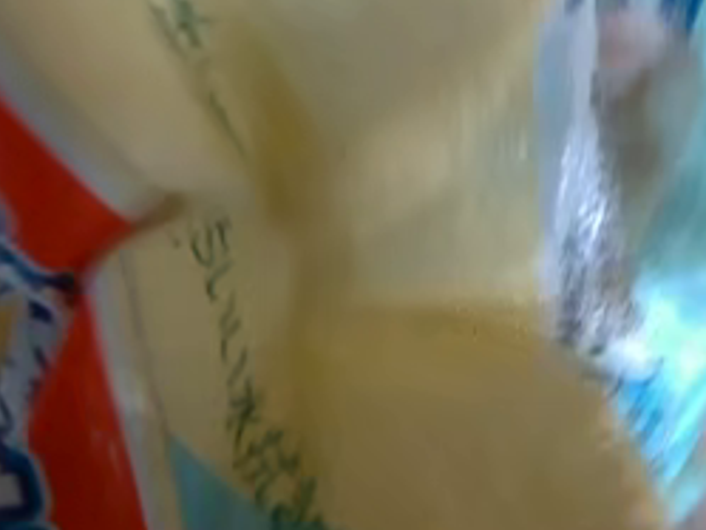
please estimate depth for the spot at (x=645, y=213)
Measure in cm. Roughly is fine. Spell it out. fourteen centimetres
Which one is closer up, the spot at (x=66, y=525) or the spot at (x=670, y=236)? the spot at (x=66, y=525)
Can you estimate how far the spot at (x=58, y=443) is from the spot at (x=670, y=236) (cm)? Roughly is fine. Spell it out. nine centimetres
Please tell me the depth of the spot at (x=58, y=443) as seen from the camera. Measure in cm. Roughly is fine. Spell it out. eight centimetres
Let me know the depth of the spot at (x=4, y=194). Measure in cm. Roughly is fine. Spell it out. nine centimetres
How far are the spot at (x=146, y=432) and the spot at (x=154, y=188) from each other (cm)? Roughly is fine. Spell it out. two centimetres
